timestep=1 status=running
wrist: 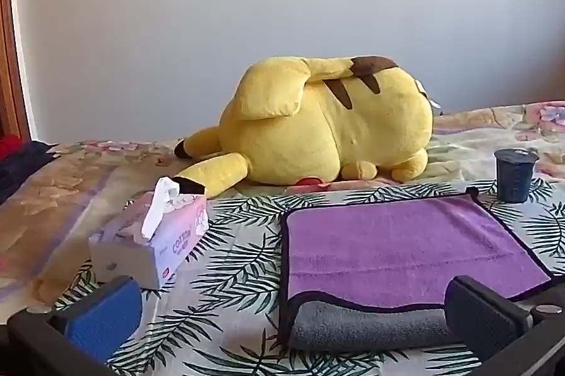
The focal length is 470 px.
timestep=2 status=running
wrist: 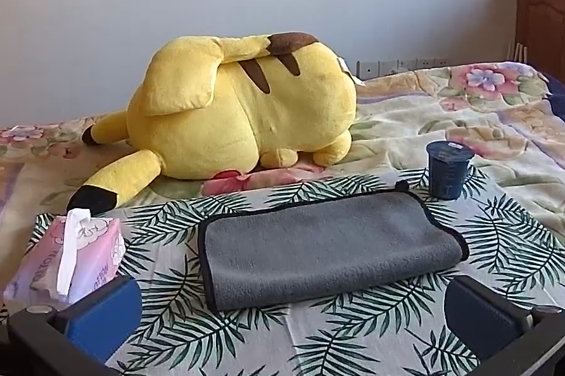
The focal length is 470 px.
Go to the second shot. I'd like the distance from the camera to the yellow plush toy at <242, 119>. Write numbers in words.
seventy-three centimetres
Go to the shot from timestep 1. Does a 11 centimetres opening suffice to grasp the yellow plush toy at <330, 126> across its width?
no
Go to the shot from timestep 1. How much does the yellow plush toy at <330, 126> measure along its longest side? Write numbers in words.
thirty-seven centimetres
